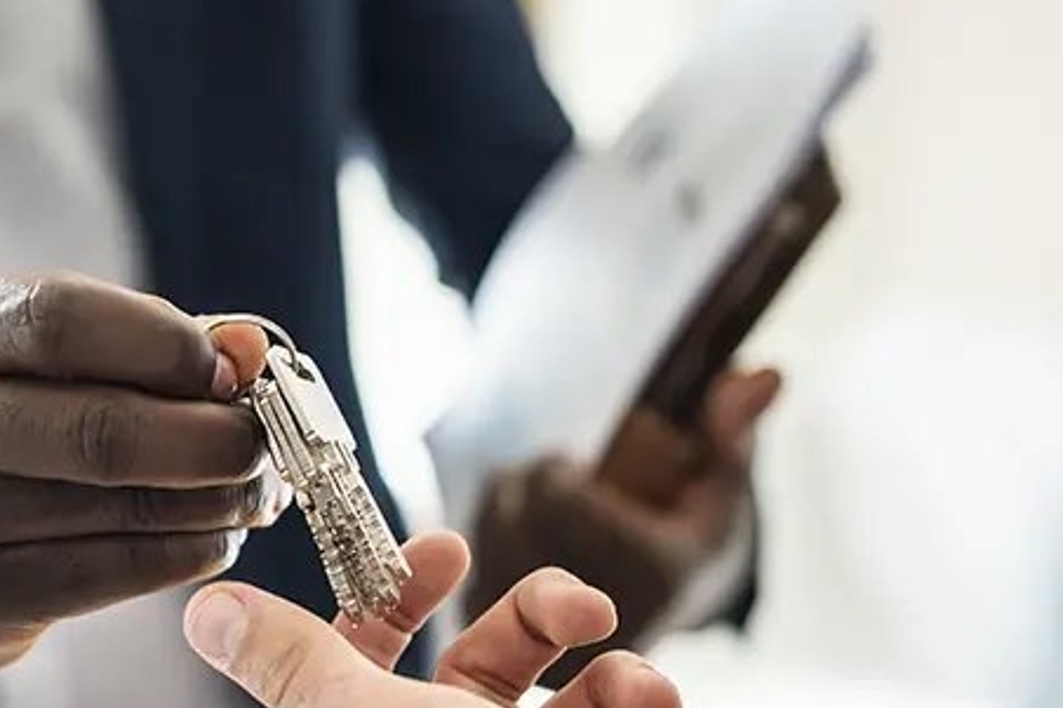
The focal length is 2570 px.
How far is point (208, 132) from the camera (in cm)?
91.8
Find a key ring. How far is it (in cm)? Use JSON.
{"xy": [266, 328], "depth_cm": 65.2}
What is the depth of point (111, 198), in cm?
90.2
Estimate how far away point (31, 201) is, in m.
0.891
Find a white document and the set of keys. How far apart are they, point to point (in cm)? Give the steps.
White document: at (654, 212), depth ≈ 88.2 cm
Set of keys: at (325, 476), depth ≈ 62.7 cm
Offset across the image ≈ 14.6 cm
Depth offset = 88.2 - 62.7 = 25.5 cm
Total distance = sqrt(offset across the image^2 + depth offset^2) = sqrt(14.6^2 + 25.5^2) = 29.4 cm
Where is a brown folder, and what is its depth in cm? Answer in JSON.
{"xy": [737, 299], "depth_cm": 85.3}
